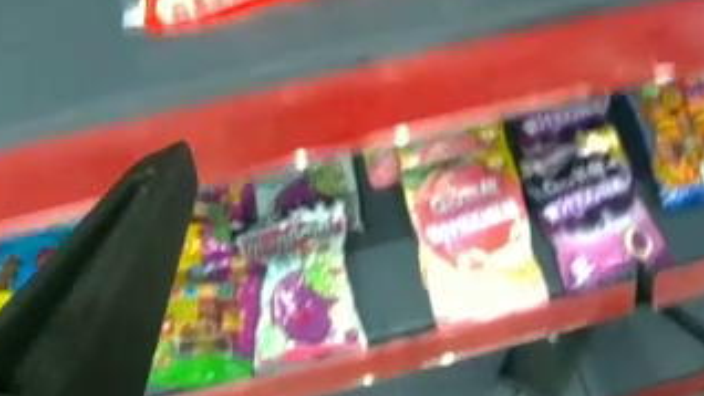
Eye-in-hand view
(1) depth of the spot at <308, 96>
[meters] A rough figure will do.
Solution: 0.33 m.
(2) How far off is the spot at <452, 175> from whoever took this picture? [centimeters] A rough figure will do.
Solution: 71 cm.
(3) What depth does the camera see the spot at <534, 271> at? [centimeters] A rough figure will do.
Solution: 69 cm.
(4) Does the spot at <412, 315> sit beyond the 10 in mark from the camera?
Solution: Yes.
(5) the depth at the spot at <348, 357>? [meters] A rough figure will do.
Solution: 0.68 m.
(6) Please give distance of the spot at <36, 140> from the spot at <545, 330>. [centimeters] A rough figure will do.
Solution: 52 cm.
